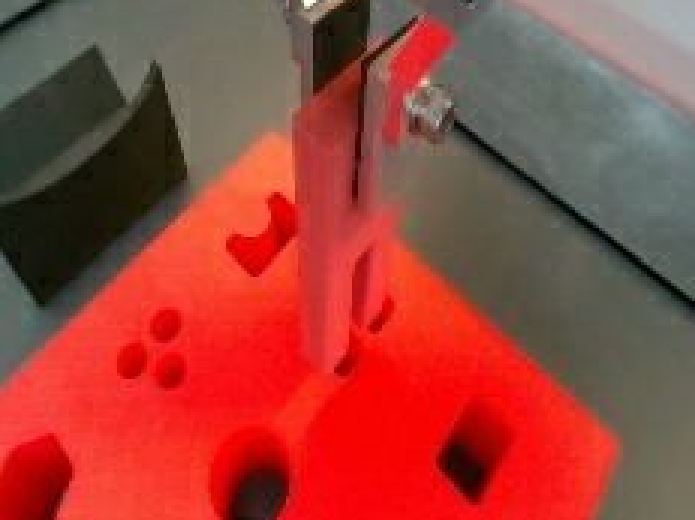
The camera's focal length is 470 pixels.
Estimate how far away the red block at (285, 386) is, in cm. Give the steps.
Physical span ≈ 26.3 cm
Opposite edges: (7, 386), (558, 386)
Span in the image = 558 - 7 = 551 px
Distance from the camera = focal length * physical span / span in the image = 470 * 26.3 / 551 = 22.4 cm
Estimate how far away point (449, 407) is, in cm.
21.9
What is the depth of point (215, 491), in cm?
21.0
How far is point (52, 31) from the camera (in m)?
0.431
